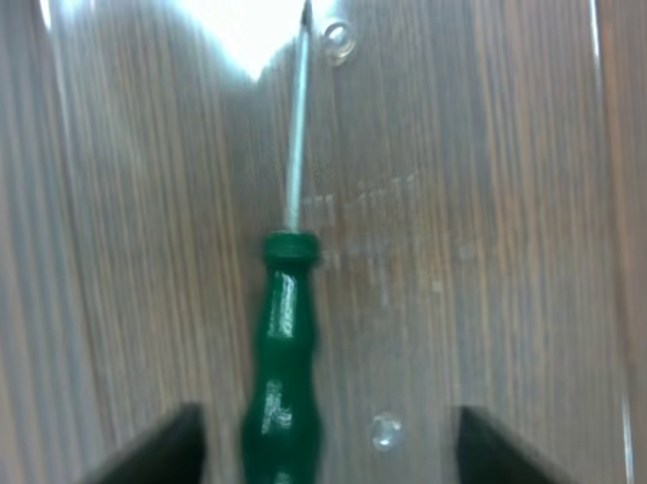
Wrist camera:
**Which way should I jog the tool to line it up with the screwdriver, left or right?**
left

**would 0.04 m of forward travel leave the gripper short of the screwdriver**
No

